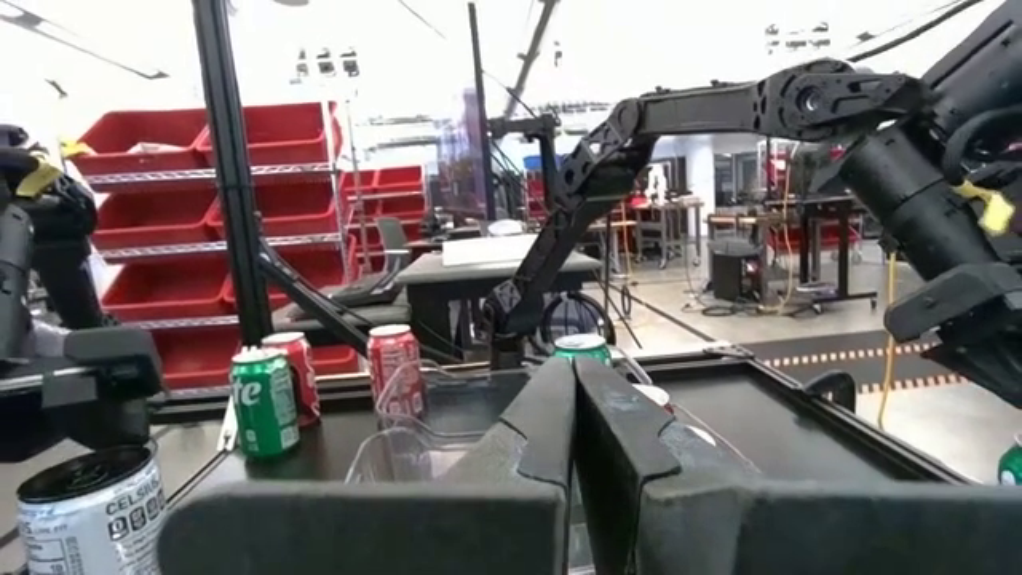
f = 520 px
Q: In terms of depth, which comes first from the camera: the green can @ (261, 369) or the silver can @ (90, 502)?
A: the silver can
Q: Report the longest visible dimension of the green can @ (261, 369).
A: 5.2 in
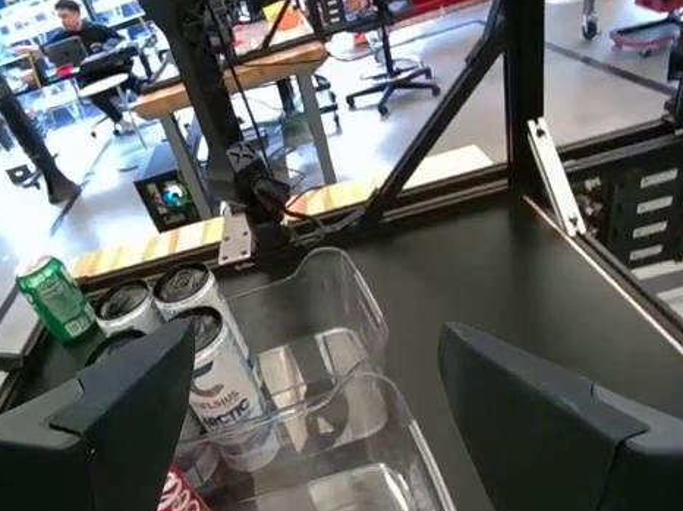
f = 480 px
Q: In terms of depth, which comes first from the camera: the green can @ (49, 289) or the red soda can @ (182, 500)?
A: the red soda can
